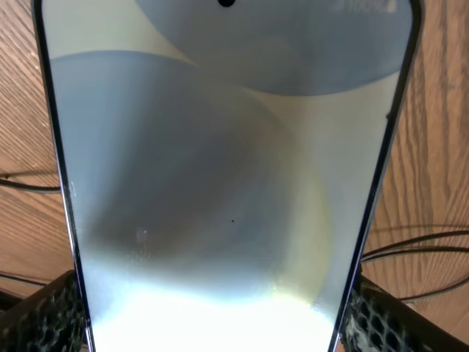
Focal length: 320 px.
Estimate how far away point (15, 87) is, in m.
0.16
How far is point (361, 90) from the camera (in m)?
0.07
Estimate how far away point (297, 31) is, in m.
0.06
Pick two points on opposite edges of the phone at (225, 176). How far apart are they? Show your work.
Physical span ~ 7.5 cm
Edge pixels: (60, 176), (381, 176)
Apparent span = 381 - 60 = 321 px
